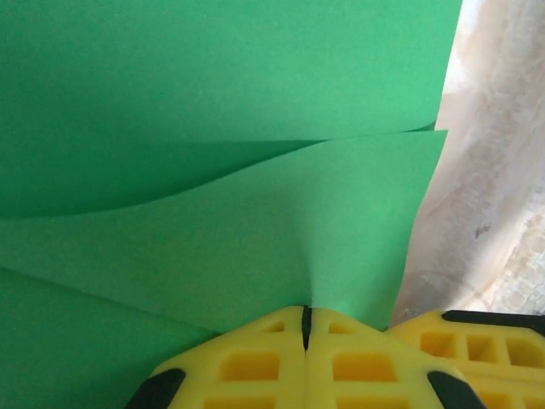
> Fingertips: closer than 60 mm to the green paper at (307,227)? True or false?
true
